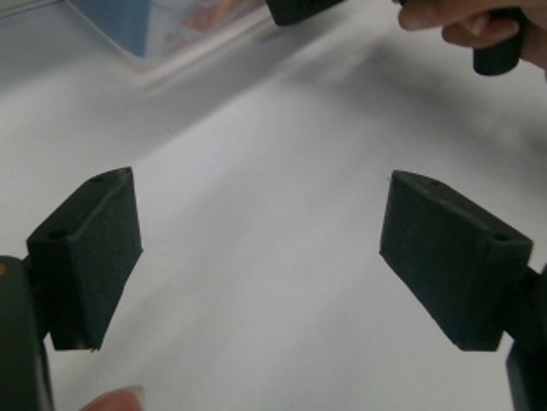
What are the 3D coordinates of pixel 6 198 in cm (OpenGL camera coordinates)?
(-10.7, 0.3, -14.2)

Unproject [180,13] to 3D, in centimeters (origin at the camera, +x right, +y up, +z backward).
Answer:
(-4.5, 9.3, -17.9)

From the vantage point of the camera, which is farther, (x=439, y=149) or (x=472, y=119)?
(x=472, y=119)

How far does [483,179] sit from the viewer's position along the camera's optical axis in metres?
0.26

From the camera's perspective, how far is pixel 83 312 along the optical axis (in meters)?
0.07

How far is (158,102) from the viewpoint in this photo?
0.19 metres

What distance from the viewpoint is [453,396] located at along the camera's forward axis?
0.574 ft

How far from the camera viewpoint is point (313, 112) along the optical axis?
23.0 centimetres

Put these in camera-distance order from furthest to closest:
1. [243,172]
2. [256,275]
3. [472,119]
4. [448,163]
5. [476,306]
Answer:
[472,119], [448,163], [243,172], [256,275], [476,306]

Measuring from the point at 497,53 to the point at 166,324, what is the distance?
24.2cm

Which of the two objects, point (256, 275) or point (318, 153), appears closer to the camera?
point (256, 275)

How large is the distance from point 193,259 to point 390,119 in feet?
0.54

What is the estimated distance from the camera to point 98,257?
7.8cm

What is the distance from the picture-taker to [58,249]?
0.221 ft

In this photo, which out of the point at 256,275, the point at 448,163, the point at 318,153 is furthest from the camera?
the point at 448,163

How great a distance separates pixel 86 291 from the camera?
0.07m

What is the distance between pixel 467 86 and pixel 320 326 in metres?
0.24

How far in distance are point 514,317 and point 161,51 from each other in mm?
184

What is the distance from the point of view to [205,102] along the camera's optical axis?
204 millimetres

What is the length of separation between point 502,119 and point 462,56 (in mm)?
66

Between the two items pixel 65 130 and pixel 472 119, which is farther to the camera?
pixel 472 119

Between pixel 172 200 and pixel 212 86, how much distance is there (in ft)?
0.26

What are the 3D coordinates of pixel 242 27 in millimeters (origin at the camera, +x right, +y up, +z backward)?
(-21, 116, -245)
